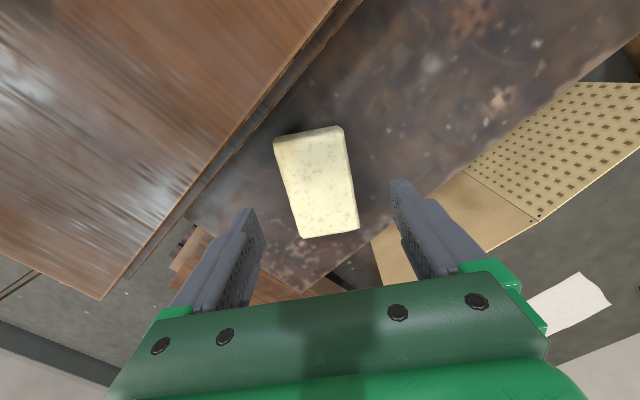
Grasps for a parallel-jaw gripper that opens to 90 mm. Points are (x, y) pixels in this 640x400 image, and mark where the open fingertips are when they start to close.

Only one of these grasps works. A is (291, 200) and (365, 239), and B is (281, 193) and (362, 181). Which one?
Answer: B

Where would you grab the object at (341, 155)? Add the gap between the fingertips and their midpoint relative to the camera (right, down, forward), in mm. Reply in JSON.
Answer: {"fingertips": [[278, 188], [362, 171]], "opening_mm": 76, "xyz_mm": [0, -17, 212]}

